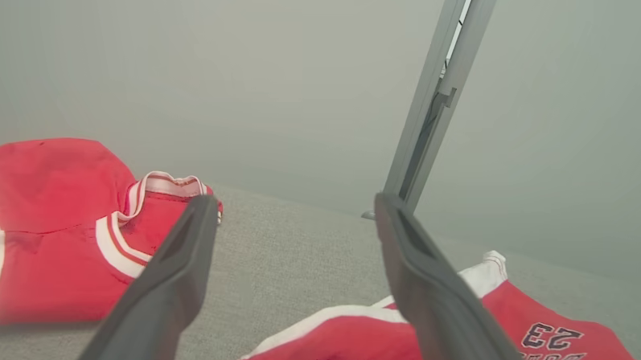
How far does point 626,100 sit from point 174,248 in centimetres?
78.1

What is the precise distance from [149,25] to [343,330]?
638mm

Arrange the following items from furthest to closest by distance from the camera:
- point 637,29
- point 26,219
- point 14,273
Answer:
point 637,29
point 26,219
point 14,273

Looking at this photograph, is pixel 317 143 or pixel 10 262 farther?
pixel 317 143

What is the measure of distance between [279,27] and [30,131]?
54.2 cm

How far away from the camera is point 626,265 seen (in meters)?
0.759

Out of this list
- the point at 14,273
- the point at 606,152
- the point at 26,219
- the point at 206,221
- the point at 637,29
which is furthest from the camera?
the point at 606,152

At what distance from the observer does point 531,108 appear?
663 millimetres

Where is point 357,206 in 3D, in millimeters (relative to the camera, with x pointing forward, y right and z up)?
(755, 70, -50)

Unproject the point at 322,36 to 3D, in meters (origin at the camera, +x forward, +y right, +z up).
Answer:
(0.639, 0.004, 0.232)

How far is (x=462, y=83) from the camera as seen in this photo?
65.9cm

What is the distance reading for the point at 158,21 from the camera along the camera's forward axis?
0.647 metres

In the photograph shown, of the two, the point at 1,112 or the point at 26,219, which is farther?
the point at 1,112

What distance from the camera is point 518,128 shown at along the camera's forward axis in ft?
2.225

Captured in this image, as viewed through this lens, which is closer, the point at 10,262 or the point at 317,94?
the point at 10,262

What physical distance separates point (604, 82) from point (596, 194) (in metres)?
0.201

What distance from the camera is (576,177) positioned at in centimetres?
70.1

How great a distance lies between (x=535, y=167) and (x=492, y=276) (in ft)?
1.450

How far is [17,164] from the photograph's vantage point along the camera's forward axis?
0.300 meters

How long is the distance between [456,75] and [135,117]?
22.63 inches

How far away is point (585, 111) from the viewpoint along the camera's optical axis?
0.656 m

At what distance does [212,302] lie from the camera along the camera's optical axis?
0.911ft

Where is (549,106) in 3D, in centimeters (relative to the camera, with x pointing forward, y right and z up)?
(65.9, 37.7, 12.1)
